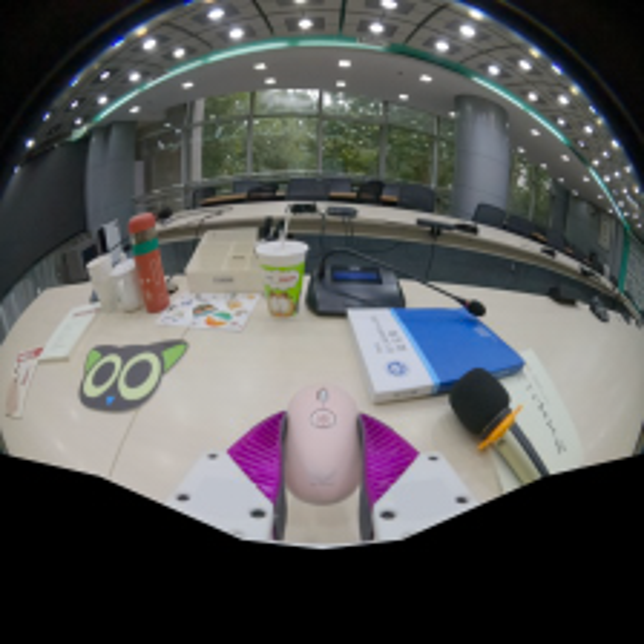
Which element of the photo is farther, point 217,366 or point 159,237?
point 159,237

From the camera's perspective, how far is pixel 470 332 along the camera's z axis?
0.41 meters

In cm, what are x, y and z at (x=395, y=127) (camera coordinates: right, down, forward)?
(149.0, -395.2, 382.5)

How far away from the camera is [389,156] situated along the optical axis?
13.816 ft

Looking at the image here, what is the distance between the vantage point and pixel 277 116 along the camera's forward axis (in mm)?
3602

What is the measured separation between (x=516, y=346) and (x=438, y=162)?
5541 mm

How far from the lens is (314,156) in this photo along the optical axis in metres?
4.17

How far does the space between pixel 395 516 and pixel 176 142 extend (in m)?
5.82

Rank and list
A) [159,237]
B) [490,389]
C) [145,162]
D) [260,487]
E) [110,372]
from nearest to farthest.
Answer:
[260,487] → [490,389] → [110,372] → [159,237] → [145,162]

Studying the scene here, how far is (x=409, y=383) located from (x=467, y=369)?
10.3 cm

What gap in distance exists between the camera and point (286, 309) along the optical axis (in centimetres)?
45.4

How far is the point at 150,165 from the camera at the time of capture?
139.86 inches

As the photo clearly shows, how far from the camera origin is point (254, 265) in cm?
55.4

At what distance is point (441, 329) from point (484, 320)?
19.7 cm

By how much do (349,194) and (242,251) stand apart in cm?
304.3

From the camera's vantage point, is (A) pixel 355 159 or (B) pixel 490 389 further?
(A) pixel 355 159

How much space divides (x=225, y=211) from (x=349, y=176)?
11.742ft

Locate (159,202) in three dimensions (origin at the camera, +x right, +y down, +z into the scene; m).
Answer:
(-3.478, -2.530, 4.068)

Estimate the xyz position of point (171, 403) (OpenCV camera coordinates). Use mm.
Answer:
(-207, 113, 285)

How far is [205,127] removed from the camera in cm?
349.5

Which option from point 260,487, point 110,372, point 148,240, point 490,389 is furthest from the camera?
point 148,240

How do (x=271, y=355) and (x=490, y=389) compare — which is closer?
(x=490, y=389)

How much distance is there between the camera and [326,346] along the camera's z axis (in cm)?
41.3
